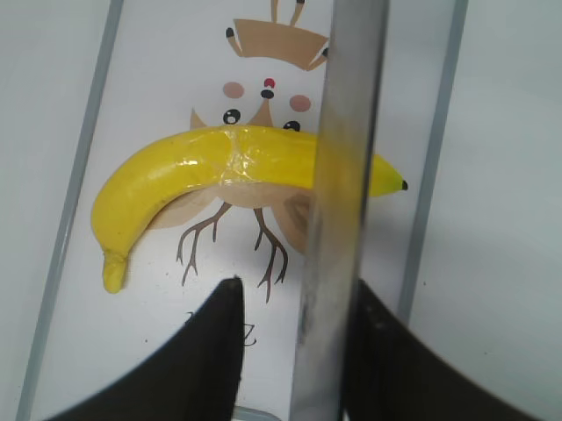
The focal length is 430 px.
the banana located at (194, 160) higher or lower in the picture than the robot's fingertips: higher
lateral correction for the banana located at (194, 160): left
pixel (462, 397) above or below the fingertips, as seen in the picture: below
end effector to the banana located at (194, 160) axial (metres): 0.129
